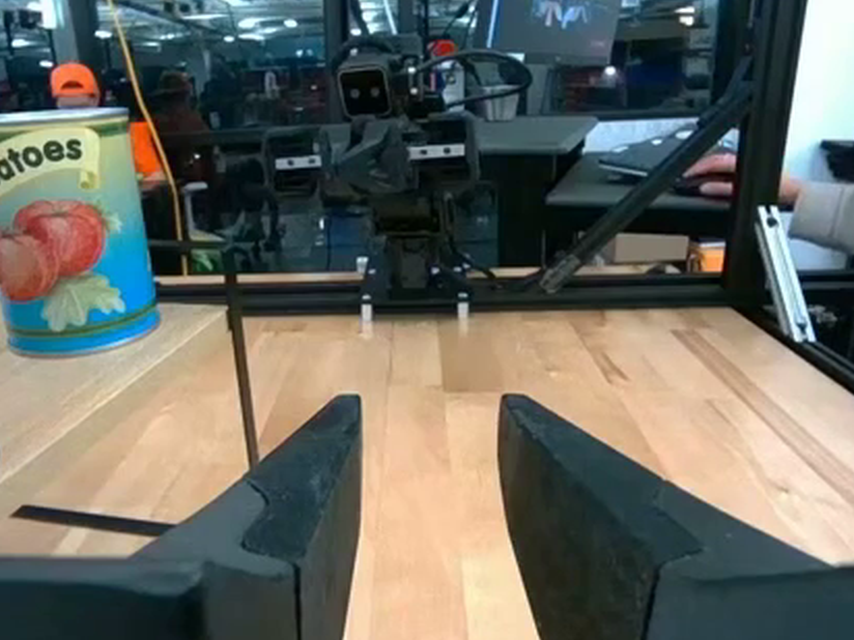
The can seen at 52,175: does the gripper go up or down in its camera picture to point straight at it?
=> Up.
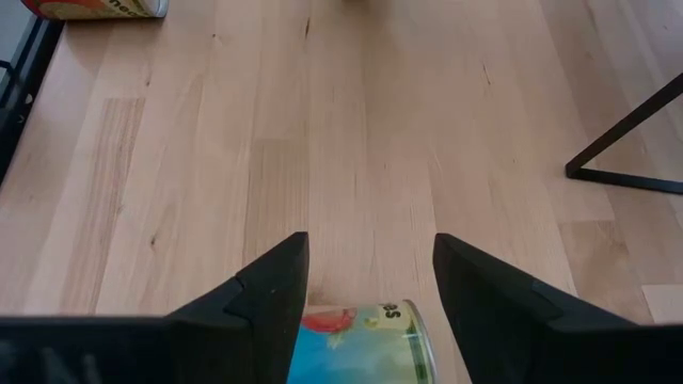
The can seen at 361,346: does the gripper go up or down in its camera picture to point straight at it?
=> Down.
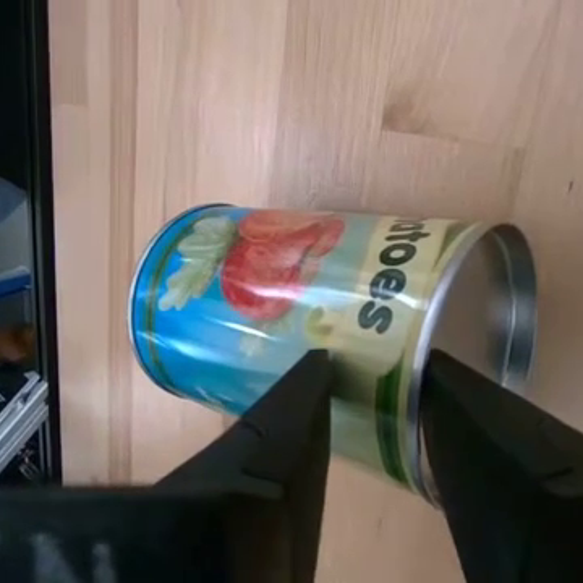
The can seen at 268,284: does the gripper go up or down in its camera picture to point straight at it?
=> Up.
